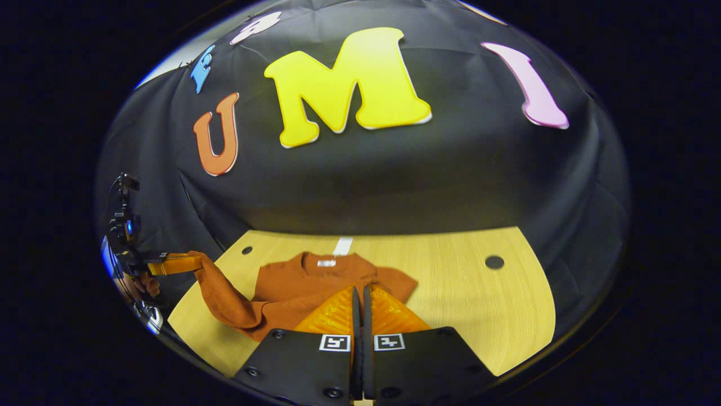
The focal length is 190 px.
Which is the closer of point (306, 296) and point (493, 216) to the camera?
point (306, 296)

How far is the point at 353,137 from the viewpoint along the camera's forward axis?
1.206ft

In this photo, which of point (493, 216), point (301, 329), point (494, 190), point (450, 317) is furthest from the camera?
point (493, 216)

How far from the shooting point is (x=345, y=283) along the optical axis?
398 mm

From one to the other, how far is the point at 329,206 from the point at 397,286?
0.31m

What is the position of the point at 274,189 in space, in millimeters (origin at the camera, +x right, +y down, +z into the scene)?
(-266, -63, 501)

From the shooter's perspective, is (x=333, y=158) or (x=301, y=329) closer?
(x=301, y=329)

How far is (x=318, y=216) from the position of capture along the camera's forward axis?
557 mm

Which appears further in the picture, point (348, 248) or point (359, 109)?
point (348, 248)

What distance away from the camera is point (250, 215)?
0.63m

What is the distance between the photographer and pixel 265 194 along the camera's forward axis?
0.52 metres

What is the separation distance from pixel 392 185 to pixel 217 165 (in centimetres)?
62.1

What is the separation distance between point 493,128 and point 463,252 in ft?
1.22

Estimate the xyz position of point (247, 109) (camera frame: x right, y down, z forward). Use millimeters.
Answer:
(-334, -326, 371)

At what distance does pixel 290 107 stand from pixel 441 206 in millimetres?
483

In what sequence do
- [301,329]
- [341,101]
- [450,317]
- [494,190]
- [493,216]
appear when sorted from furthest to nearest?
[493,216]
[494,190]
[341,101]
[450,317]
[301,329]

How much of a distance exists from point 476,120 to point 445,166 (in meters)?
0.14

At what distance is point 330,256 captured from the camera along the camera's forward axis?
20.25 inches

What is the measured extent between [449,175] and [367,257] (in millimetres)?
335

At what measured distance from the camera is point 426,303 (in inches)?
12.61

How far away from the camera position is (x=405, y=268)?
0.43 metres

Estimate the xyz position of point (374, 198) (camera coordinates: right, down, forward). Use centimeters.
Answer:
(3.4, -2.7, 46.4)

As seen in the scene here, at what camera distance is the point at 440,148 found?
341 millimetres
